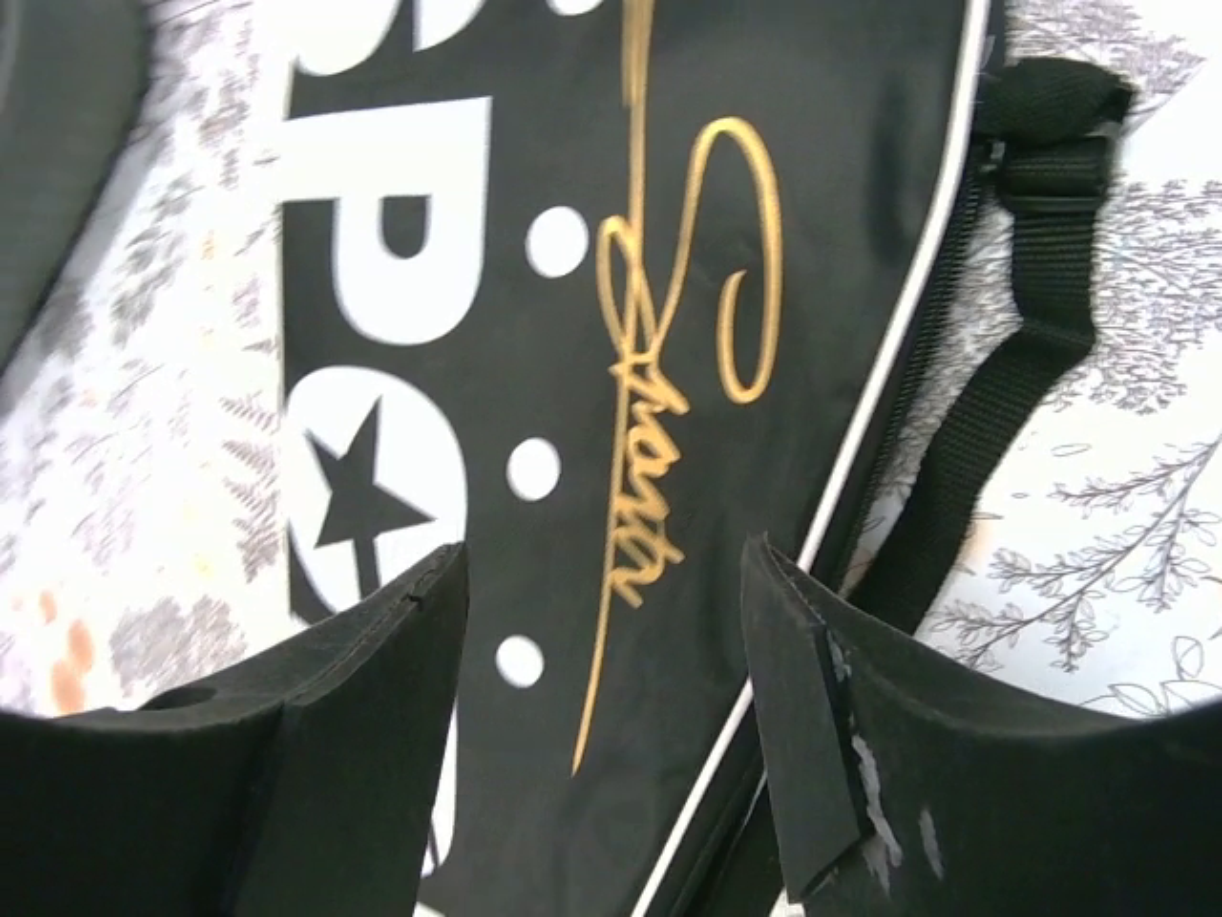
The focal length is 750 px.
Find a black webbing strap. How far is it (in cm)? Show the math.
Location: (1054, 113)
Edges: (944, 580), (1077, 62)
Apparent span = √((1077 - 944)² + (580 - 62)²) = 535 px
Physical span ≈ 13.1 cm
Distance from the camera = focal length × physical span / apparent span = 750 × 13.1 / 535 = 18.4 cm
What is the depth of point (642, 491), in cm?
21.4
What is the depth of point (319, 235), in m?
0.254
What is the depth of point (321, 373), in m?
0.261
